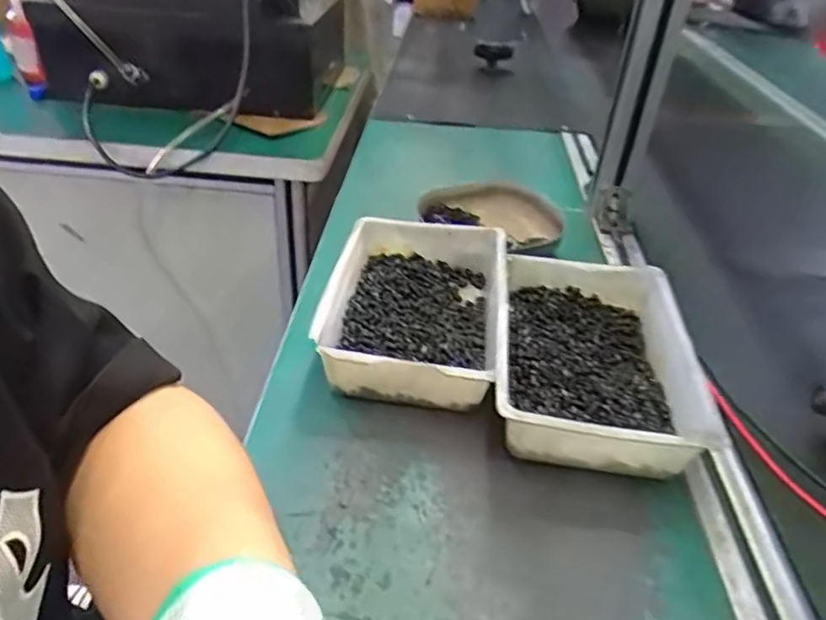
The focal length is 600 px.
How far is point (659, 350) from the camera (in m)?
0.423
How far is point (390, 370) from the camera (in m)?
0.471
